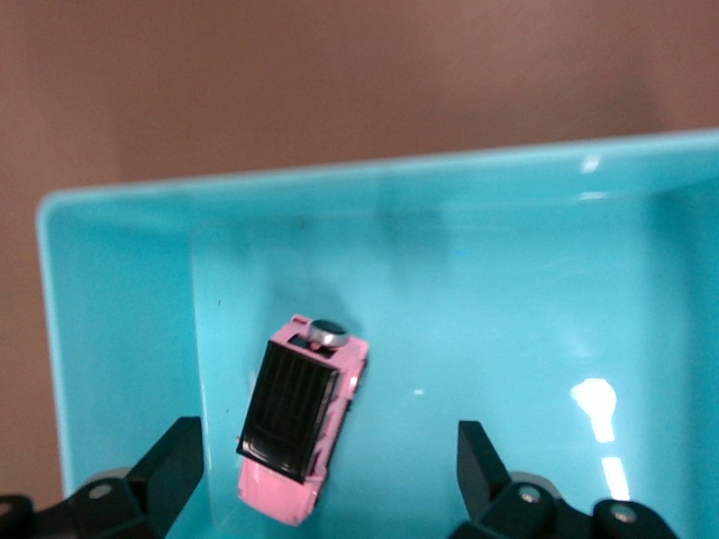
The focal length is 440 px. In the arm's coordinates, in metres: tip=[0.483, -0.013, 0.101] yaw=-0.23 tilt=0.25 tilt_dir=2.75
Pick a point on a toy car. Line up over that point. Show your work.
Toy car: pixel (312, 364)
Going straight down, the gripper lands at: (384, 358)
Gap right in the image ≈ -0.026 m
Gap up in the image ≈ 0.010 m
Image right, in the arm's axes = (cos(yaw), sin(yaw)) = (cos(-0.23), sin(-0.23)) = (0.974, -0.228)
Image up, in the arm's axes = (-sin(yaw), cos(yaw)) = (0.228, 0.974)
Move = gap right * image right + gap up * image up = -0.026 * (0.974, -0.228) + 0.010 * (0.228, 0.974) = (-0.023, 0.016) m
Target = tip + move = (0.483, -0.013) + (-0.023, 0.016) = (0.460, 0.003) m
Length of the move = sqrt((-0.023)^2 + 0.016^2) = 0.028 m
Lined up already (within 0.02 m)? 0.028 >= 0.02, so no
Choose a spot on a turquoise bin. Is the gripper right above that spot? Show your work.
Turquoise bin: pixel (528, 289)
Going straight down, the gripper lands at: (384, 358)
Gap right in the image ≈ 0.081 m
Gap up in the image ≈ 0.043 m
Image right, in the arm's axes = (cos(yaw), sin(yaw)) = (cos(-0.23), sin(-0.23)) = (0.974, -0.228)
Image up, in the arm's axes = (-sin(yaw), cos(yaw)) = (0.228, 0.974)
Move = gap right * image right + gap up * image up = 0.081 * (0.974, -0.228) + 0.043 * (0.228, 0.974) = (0.089, 0.023) m
Target = tip + move = (0.483, -0.013) + (0.089, 0.023) = (0.572, 0.010) m
Length of the move = sqrt(0.089^2 + 0.023^2) = 0.092 m
Lined up (within 0.02 m)? 0.092 >= 0.02, so no
